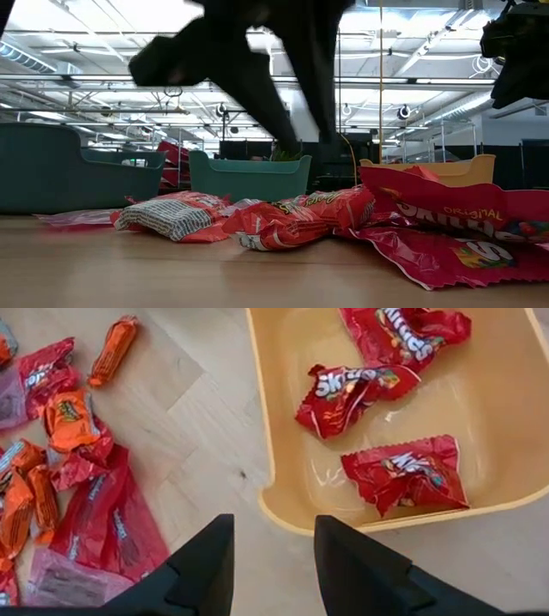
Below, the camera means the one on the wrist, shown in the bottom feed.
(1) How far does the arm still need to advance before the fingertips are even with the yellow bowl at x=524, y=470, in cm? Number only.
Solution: 8.3
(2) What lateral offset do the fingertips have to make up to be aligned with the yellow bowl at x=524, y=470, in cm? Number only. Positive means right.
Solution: 13.3
